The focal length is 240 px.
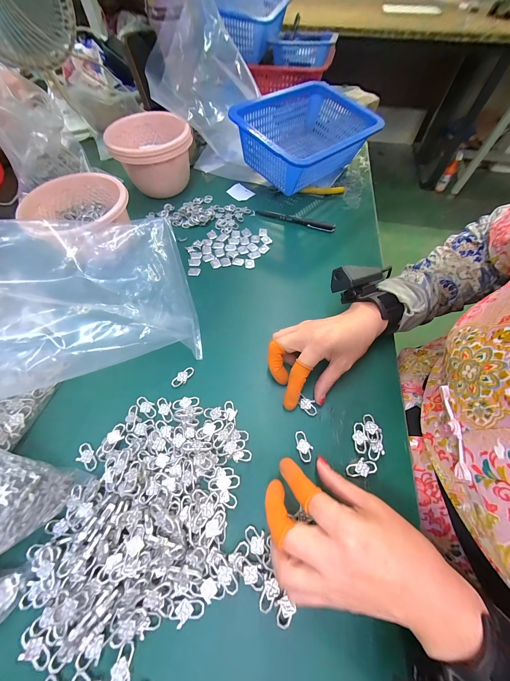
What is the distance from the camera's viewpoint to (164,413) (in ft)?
0.933

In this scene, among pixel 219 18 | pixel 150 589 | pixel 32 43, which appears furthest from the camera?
pixel 32 43

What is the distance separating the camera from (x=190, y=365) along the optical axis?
1.034 ft

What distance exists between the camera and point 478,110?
1.354 meters

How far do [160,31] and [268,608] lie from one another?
2.897 ft

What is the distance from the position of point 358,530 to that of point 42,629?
267mm

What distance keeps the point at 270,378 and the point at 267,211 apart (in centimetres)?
34.4

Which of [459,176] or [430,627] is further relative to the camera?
[459,176]

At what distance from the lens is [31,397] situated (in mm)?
282

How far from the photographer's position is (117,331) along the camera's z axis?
0.839 feet

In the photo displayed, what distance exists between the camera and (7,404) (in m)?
0.270

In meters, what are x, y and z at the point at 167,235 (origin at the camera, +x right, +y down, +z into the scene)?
(-0.126, -0.152, 0.351)

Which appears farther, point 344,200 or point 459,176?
point 459,176

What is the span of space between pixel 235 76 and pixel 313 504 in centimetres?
71.4

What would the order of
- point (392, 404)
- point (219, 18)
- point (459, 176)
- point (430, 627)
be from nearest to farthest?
point (430, 627) → point (392, 404) → point (219, 18) → point (459, 176)

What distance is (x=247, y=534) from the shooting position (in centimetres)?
22.9

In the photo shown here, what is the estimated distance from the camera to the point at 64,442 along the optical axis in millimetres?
280

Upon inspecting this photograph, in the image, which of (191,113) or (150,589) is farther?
(191,113)

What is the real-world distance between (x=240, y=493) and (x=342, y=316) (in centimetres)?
22.6

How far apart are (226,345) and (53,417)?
22.7 centimetres

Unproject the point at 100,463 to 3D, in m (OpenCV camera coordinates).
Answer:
(-0.168, 0.133, 0.263)

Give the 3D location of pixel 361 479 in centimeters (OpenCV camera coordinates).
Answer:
(10.9, 14.2, 24.8)

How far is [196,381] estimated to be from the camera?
1.003ft
